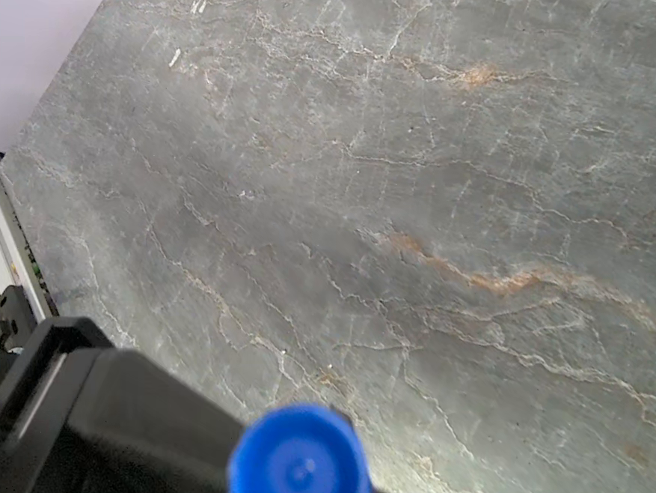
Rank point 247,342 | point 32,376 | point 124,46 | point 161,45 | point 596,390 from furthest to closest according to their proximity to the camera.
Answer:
point 124,46, point 161,45, point 247,342, point 596,390, point 32,376

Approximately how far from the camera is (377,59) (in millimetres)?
328

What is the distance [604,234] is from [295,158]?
0.619 feet

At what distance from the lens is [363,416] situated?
28.6 cm

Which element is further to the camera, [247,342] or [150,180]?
[150,180]

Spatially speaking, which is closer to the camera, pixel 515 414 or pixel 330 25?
pixel 515 414

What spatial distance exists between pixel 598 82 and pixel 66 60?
0.52 metres

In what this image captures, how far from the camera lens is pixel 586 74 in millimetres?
265

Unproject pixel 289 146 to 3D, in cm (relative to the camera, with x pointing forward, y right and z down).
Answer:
(34.9, -2.8, -6.7)

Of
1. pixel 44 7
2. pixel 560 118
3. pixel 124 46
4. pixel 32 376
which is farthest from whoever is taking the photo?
pixel 44 7

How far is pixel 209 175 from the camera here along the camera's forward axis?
38.2 cm

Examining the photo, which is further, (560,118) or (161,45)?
(161,45)

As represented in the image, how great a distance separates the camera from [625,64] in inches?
10.09

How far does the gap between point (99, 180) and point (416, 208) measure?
0.31 meters

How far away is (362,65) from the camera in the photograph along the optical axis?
13.10 inches

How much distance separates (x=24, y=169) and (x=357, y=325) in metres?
0.43

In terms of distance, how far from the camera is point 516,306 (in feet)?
0.85

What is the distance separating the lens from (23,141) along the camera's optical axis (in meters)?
0.53

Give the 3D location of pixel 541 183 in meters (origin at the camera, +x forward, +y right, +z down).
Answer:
(0.265, 0.108, -0.032)

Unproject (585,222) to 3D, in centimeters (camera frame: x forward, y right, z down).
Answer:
(25.2, 12.3, -1.2)

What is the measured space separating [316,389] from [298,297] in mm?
53

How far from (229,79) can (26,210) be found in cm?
27.1

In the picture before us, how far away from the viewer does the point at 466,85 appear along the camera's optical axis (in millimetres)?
295
